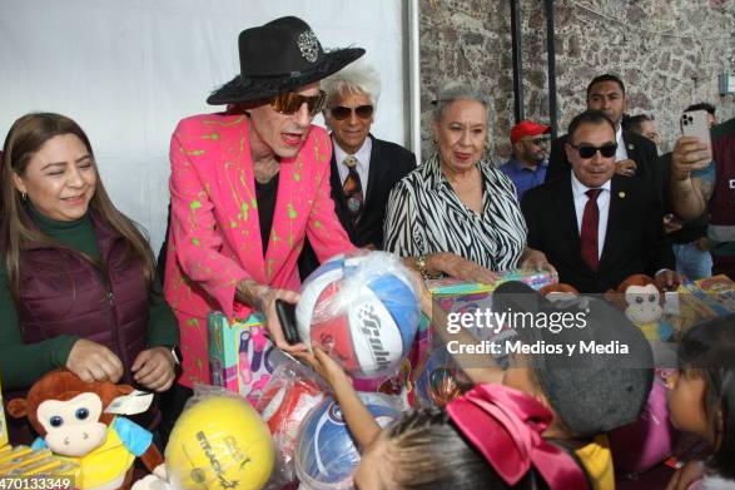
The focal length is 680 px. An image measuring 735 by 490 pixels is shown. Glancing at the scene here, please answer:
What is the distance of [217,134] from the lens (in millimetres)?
2436

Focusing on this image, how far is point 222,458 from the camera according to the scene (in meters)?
1.66

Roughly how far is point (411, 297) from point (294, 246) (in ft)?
2.92

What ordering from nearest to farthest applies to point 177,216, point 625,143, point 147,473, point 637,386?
point 637,386, point 147,473, point 177,216, point 625,143

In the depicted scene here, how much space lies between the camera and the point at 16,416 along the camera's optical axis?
69.8 inches

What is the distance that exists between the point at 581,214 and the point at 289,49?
1.72m

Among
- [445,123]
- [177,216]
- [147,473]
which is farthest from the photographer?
[445,123]

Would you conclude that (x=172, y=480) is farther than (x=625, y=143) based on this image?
No

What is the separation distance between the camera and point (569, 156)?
3.43 meters

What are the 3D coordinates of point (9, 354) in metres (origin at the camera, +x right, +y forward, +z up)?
(-1.03, 1.95, -0.31)

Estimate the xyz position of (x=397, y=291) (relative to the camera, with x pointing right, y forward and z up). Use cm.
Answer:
(8, 178, -12)

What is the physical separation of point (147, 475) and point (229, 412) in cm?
34

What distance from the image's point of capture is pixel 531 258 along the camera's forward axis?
2.95 meters

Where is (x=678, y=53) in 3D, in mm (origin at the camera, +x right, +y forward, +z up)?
(4597, 10080, 2836)

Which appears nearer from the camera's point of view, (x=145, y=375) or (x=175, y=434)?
(x=175, y=434)

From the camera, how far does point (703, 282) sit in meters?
2.73

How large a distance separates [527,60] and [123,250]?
22.1ft

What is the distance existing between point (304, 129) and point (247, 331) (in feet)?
2.43

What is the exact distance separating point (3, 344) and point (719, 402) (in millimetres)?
1962

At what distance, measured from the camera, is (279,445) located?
1917mm

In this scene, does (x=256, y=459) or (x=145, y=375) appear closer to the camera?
(x=256, y=459)

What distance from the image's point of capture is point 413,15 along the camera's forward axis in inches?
173

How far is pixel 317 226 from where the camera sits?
2636 millimetres
